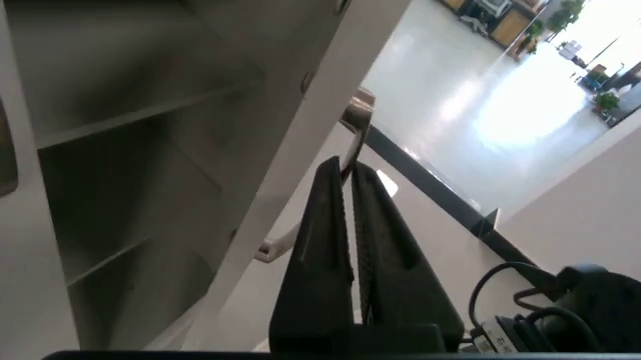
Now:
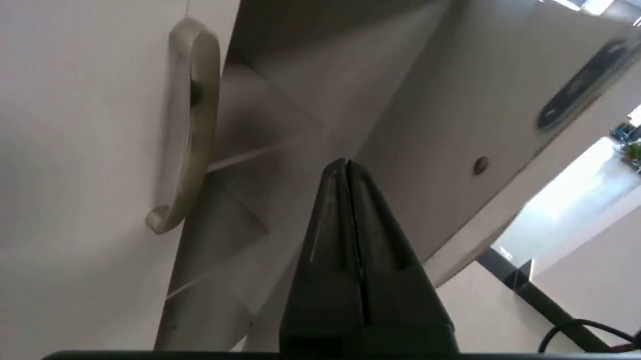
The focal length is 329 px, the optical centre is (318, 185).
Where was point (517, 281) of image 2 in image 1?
[483, 229]
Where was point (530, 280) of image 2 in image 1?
[494, 228]
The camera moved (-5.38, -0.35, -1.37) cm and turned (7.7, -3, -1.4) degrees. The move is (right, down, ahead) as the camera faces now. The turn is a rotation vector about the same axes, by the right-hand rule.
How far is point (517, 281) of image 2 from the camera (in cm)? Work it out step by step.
Same point in image 1: (483, 229)
Lens distortion: small
With the camera's turn undone = (483, 229) rotated by (-7.7, 3, 1.4) degrees = (509, 282)
Shift in x = 509 - 517 = -8 px, too small to triangulate
Depth ~ 166.9 cm
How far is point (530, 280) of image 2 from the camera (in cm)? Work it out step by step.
Same point in image 1: (494, 228)
Lens distortion: small
With the camera's turn undone = (494, 228) rotated by (-7.7, 3, 1.4) degrees = (521, 281)
Shift in x = 521 - 530 = -9 px, too small to triangulate
Depth ~ 164.1 cm
